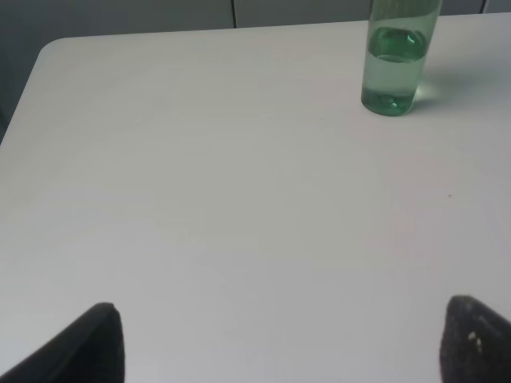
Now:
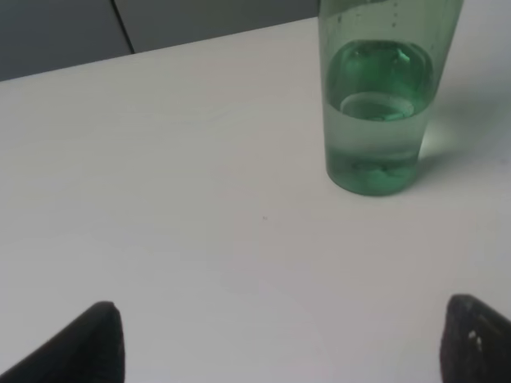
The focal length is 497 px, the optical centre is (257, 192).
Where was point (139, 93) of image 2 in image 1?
[247, 47]
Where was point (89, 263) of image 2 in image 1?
[217, 126]
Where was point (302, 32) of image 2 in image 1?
[353, 28]
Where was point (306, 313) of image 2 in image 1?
[336, 161]
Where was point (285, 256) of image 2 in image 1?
[327, 136]
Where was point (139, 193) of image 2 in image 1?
[246, 98]
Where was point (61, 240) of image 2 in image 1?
[200, 113]
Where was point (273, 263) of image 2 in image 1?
[321, 138]
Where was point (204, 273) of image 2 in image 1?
[281, 138]
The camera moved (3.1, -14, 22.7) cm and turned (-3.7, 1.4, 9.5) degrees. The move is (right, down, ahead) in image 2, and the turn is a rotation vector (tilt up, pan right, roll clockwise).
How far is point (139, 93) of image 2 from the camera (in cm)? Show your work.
In image 1: (247, 47)
Lens distortion: small
With the camera's turn undone = (247, 47) rotated by (3.7, -1.4, -9.5) degrees = (208, 16)
Parallax in y = 16 − 93 = -77 px
Pixels from centre = 16 − 192 = -176 px
Depth = (focal length × move down − pixels from centre × move ahead) / parallax = (497 × (-14) − (-176) × 22.7) / (-77) = (-6958 − (-3995.2)) / (-77) = -2962.8 / (-77) = 38.5 cm
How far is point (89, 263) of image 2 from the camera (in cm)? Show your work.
In image 1: (217, 126)
Lens distortion: small
With the camera's turn undone = (217, 126) rotated by (3.7, -1.4, -9.5) degrees = (191, 102)
Parallax in y = 102 − 263 = -161 px
Pixels from centre = 102 − 192 = -90 px
Depth = (focal length × move down − pixels from centre × move ahead) / parallax = (497 × (-14) − (-90) × 22.7) / (-161) = (-6958 − (-2043)) / (-161) = -4915 / (-161) = 30.5 cm
